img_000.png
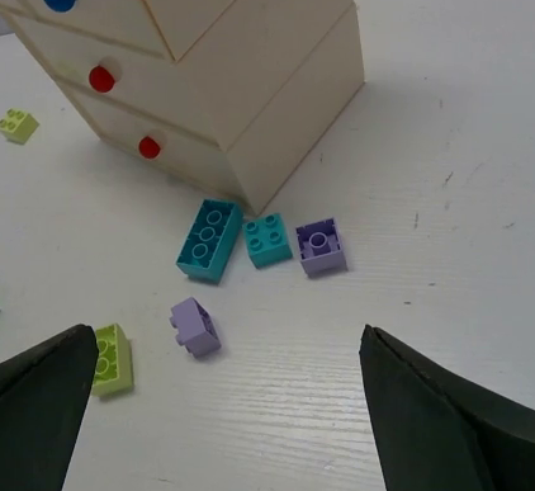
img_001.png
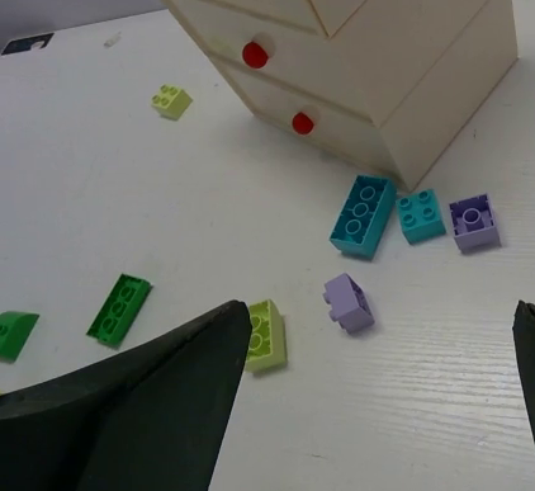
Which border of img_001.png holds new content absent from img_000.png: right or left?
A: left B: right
A: left

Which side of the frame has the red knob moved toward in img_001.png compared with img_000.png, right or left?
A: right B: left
A: right

